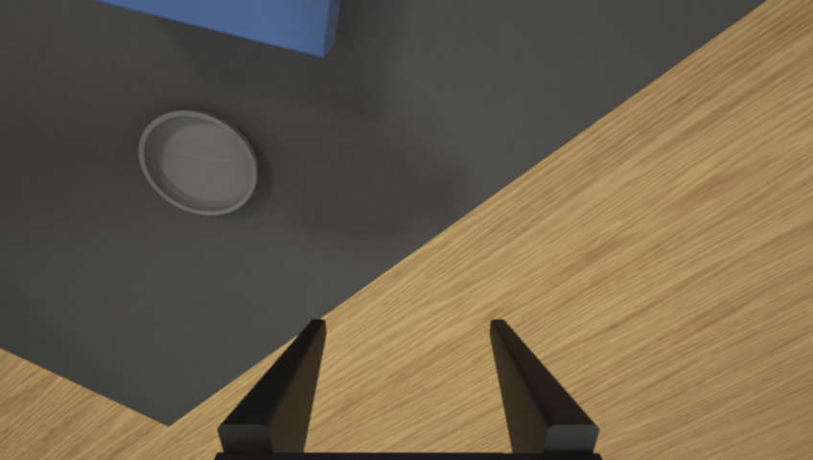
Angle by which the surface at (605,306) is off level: 0 degrees
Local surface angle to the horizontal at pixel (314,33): 0 degrees
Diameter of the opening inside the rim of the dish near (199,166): 5.0 centimetres
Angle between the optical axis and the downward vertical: 31 degrees
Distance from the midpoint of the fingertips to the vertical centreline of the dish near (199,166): 10.2 centimetres
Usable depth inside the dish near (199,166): 0.8 centimetres
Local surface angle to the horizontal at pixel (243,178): 1 degree
